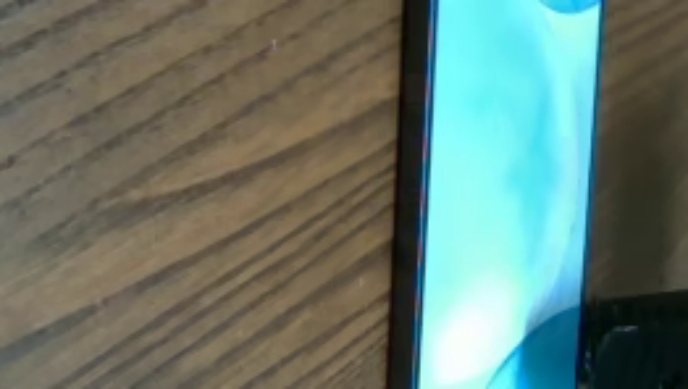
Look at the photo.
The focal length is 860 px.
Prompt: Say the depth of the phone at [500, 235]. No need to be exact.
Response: 0.22 m

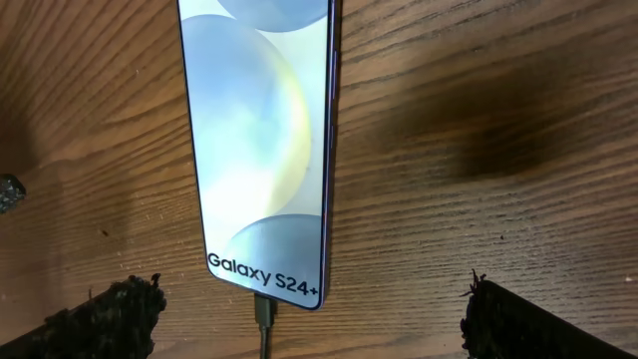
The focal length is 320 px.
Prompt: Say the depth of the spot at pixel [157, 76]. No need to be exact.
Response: 0.17 m

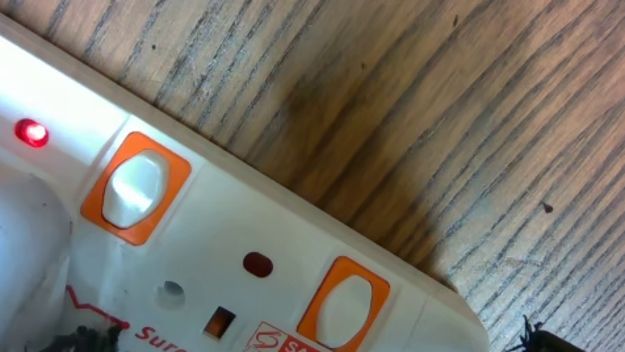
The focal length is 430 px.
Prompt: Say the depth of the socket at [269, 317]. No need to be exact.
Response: 0.10 m

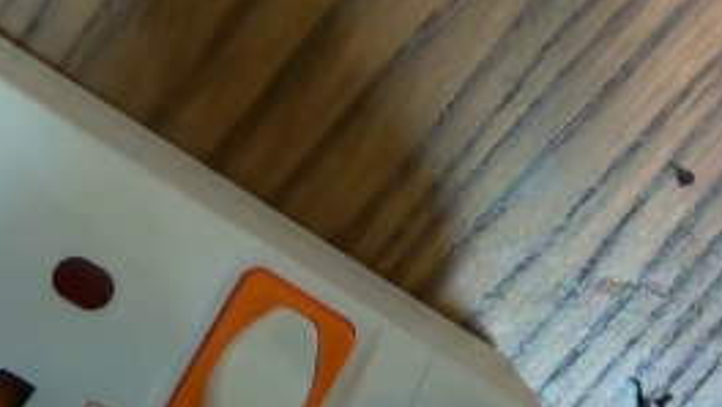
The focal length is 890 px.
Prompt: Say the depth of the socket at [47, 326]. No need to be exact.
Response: 0.10 m

